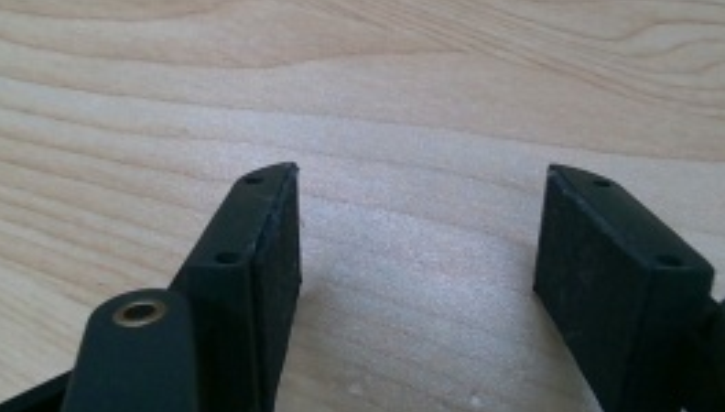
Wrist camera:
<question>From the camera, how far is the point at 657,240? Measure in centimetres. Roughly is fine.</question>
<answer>7 centimetres</answer>
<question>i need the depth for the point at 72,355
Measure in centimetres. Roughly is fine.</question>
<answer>11 centimetres</answer>
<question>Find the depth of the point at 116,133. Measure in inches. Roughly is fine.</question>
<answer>5 inches</answer>
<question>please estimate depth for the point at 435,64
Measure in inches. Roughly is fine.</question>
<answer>5 inches</answer>
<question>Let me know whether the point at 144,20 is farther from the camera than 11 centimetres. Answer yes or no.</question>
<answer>yes</answer>
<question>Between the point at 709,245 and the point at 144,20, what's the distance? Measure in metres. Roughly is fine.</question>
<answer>0.14 metres</answer>
